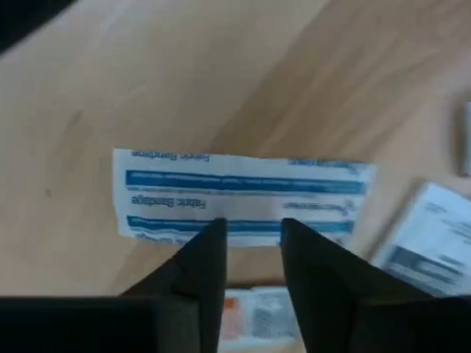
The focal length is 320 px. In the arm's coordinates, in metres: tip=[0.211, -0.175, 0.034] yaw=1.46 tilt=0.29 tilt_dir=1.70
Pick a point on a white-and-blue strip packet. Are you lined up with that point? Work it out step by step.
White-and-blue strip packet: pixel (239, 194)
Spot straight below the gripper: (245, 221)
Gap right in the picture: about -0.002 m
Gap up in the picture: about 0.011 m
Picture right, in the arm's axes = (cos(yaw), sin(yaw)) = (cos(1.46), sin(1.46)) = (0.111, 0.994)
Picture up, in the arm's axes = (-sin(yaw), cos(yaw)) = (-0.994, 0.111)
Move = gap right * picture right + gap up * picture up = -0.002 * (0.111, 0.994) + 0.011 * (-0.994, 0.111) = (-0.011, -0.001) m
Goal = tip + move = (0.211, -0.175) + (-0.011, -0.001) = (0.200, -0.176) m
Length of the move = sqrt((-0.011)^2 + (-0.001)^2) = 0.011 m
Lined up (within 0.02 m)? 0.011 < 0.02, so yes
